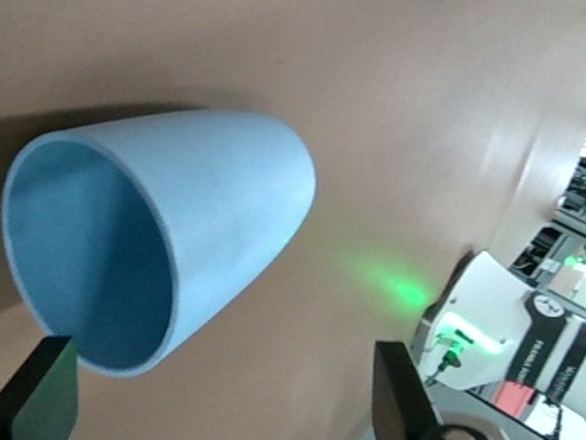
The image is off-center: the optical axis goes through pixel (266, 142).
Determine the vector, in inches, from the camera's origin to the cup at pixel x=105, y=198, with components along x right, y down, z forward.
(-2.2, 0.8, 9.0)
